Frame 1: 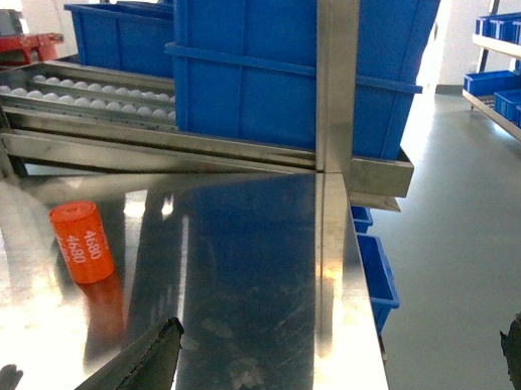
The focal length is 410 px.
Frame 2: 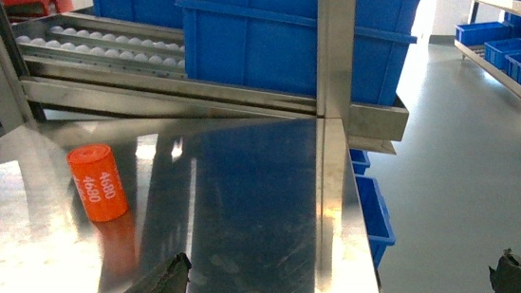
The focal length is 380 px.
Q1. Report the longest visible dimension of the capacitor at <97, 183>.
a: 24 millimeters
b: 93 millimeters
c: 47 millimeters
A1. b

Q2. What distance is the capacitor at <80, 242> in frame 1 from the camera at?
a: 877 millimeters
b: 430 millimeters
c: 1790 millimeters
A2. b

